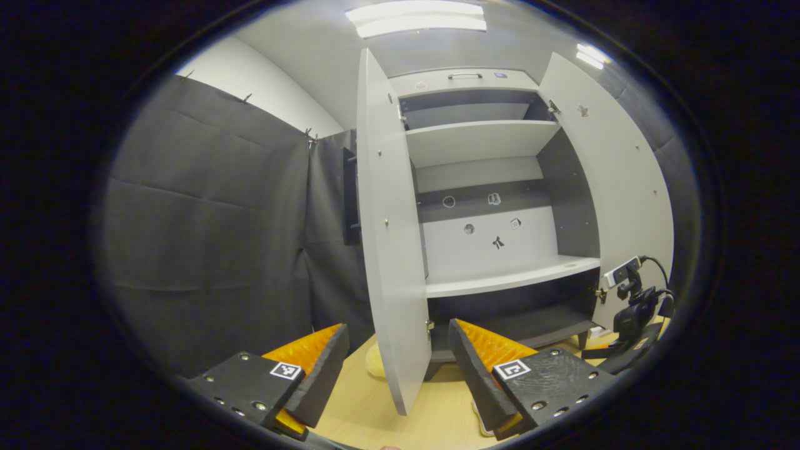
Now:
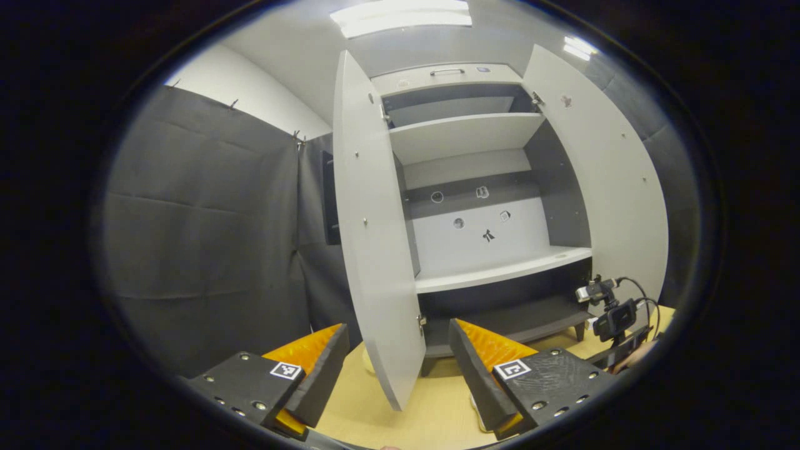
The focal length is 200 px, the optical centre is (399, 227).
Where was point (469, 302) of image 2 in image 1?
[477, 309]
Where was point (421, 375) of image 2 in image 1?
[425, 379]
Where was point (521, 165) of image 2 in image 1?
[533, 174]
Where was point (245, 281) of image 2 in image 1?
[249, 277]
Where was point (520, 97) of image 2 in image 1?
[536, 105]
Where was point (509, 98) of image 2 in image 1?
[524, 105]
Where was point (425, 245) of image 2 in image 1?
[434, 250]
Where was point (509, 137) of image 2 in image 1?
[523, 144]
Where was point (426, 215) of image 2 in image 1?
[437, 219]
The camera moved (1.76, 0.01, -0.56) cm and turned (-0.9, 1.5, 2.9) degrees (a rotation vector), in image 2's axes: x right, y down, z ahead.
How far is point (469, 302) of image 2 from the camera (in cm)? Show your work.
Match in image 1: (477, 309)
Lens distortion: too large to triangulate
Depth: about 60.8 cm
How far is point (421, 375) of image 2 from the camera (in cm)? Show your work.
Match in image 1: (425, 379)
Lens distortion: too large to triangulate
Depth: about 38.3 cm
